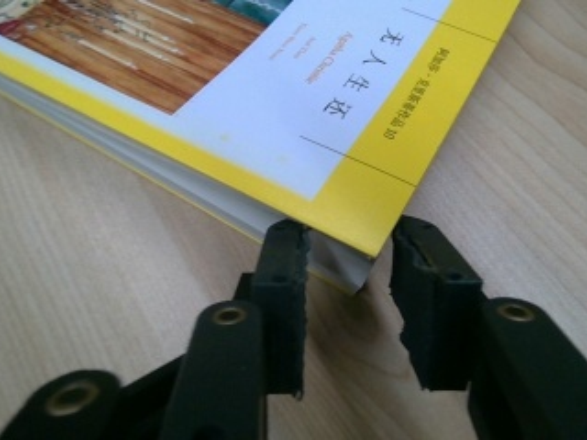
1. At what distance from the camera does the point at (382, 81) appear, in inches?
4.5 in.
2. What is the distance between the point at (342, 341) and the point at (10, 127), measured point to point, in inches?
5.4 in.
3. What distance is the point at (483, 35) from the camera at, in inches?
5.0 in.
